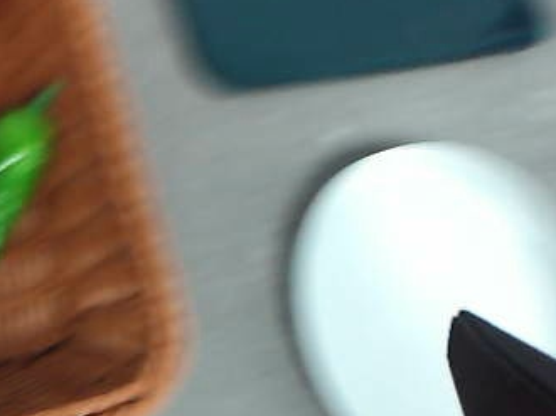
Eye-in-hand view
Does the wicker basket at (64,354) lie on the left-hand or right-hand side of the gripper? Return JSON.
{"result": "left"}
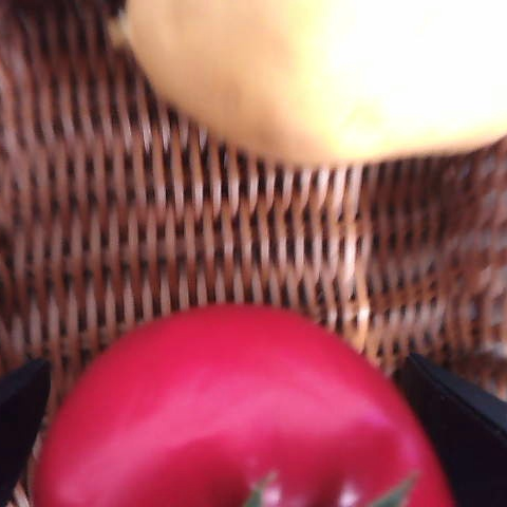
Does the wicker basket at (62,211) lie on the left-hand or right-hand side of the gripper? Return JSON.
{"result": "left"}
